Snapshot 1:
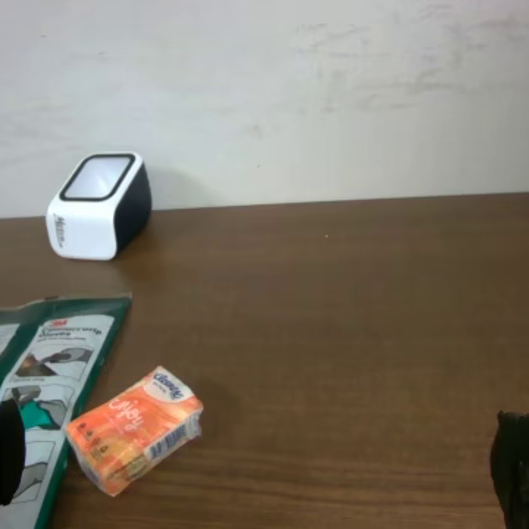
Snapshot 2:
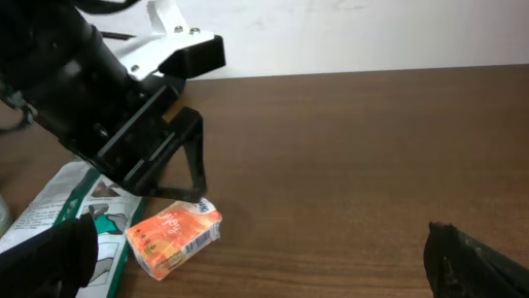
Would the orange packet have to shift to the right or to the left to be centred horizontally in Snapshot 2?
right
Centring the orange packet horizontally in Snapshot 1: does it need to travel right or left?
right
